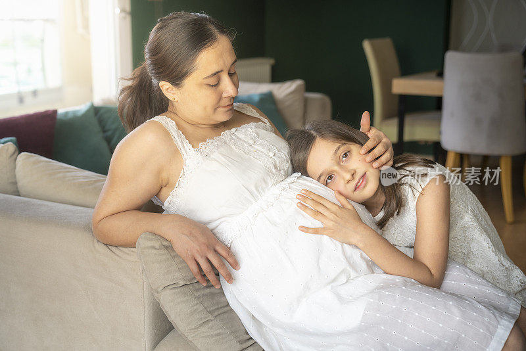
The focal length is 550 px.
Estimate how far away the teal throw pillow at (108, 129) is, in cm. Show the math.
Endpoints: (94, 106), (112, 153)
Actual span ≈ 22.7 cm
Apparent span = √((112 − 94)² + (153 − 106)²) = 50 px
Depth = focal length × actual span ÷ apparent span = 550 × 22.7 ÷ 50 = 249.7 cm
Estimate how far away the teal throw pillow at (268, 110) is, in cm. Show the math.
Endpoints: (237, 96), (287, 132)
Actual span ≈ 34.6 cm
Apparent span = √((287 − 237)² + (132 − 96)²) = 62 px
Depth = focal length × actual span ÷ apparent span = 550 × 34.6 ÷ 62 = 306.9 cm
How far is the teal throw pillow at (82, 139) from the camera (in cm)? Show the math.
Endpoints: (88, 103), (88, 171)
Actual span ≈ 28.2 cm
Apparent span = 171 − 103 = 68 px
Depth = focal length × actual span ÷ apparent span = 550 × 28.2 ÷ 68 = 228.1 cm
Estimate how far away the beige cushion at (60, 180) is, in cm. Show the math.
Endpoints: (15, 170), (99, 194)
Actual span ≈ 26.5 cm
Apparent span = √((99 − 15)² + (194 − 170)²) = 87 px
Depth = focal length × actual span ÷ apparent span = 550 × 26.5 ÷ 87 = 167.5 cm
